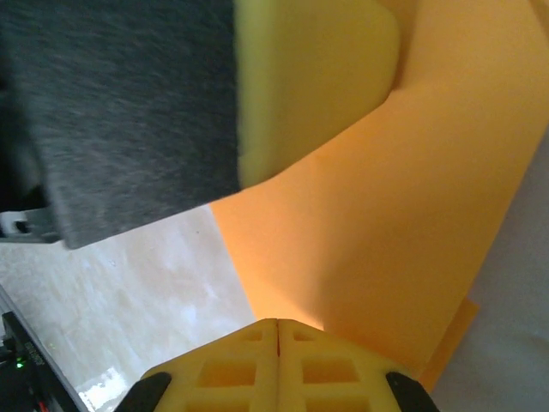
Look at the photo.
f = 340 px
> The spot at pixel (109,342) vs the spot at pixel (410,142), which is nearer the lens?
The spot at pixel (410,142).
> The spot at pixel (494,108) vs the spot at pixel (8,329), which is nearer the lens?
The spot at pixel (494,108).
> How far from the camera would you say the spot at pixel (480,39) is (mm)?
Approx. 62 millimetres.
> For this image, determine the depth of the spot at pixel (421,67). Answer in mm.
Approx. 69 millimetres.
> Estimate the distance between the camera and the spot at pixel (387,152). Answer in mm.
Approx. 77 millimetres.
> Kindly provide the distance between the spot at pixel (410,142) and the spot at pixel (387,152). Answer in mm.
Approx. 6 millimetres.
